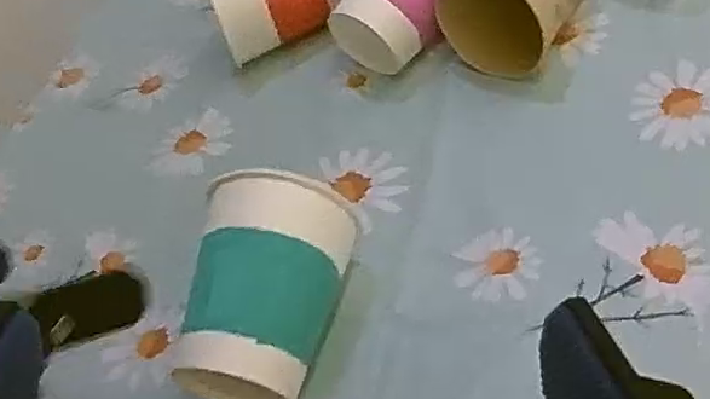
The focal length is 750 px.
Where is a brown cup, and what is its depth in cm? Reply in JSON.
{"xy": [497, 12], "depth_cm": 41.3}
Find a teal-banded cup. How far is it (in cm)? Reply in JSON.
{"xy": [276, 247], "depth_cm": 30.4}
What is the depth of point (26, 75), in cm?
101.2
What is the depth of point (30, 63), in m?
1.02
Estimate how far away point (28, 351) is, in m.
0.11
